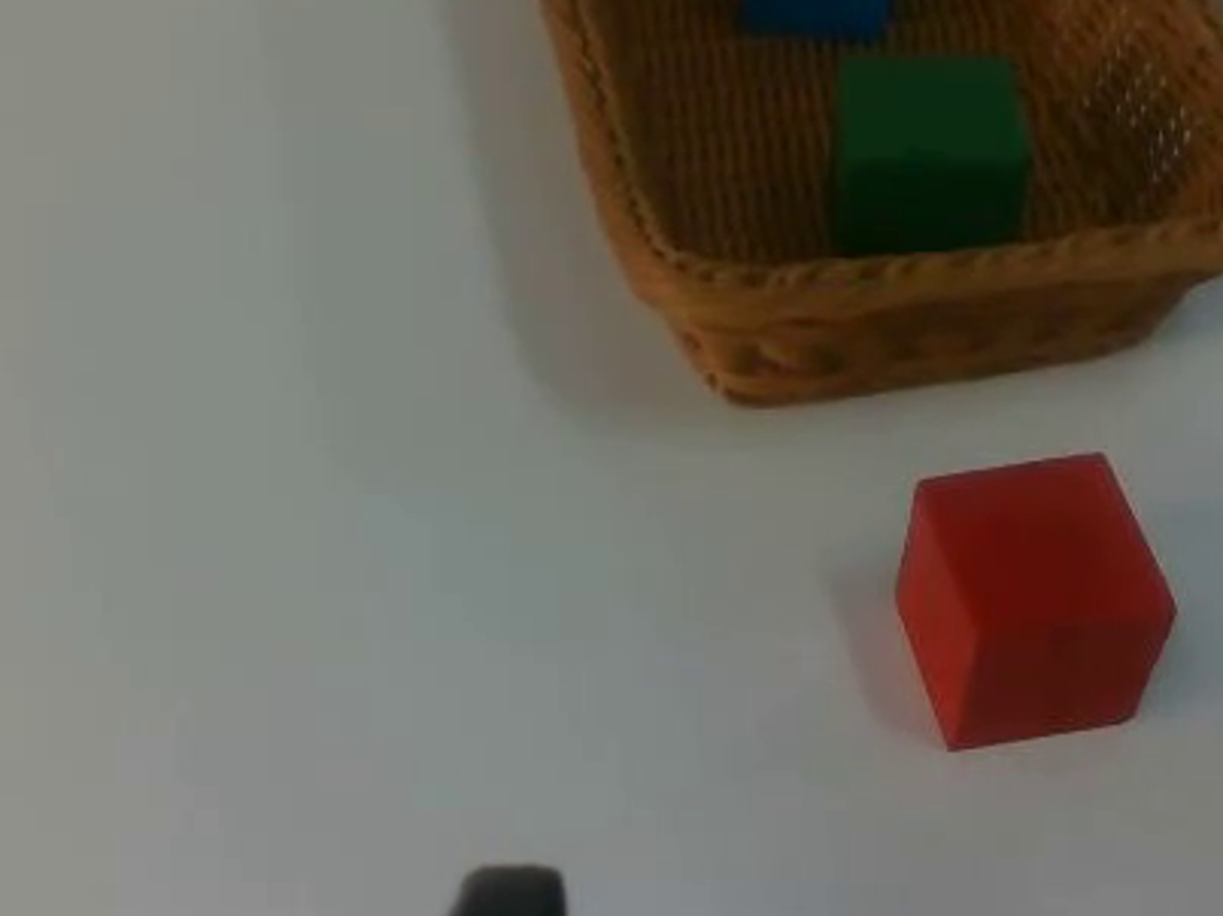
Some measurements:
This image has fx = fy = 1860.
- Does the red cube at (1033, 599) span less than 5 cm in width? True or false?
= False
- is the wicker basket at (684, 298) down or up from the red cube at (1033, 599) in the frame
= up
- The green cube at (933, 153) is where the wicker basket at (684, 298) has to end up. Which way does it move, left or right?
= right
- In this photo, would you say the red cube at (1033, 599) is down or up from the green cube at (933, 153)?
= down
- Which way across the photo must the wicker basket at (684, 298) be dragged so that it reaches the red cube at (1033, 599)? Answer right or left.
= right
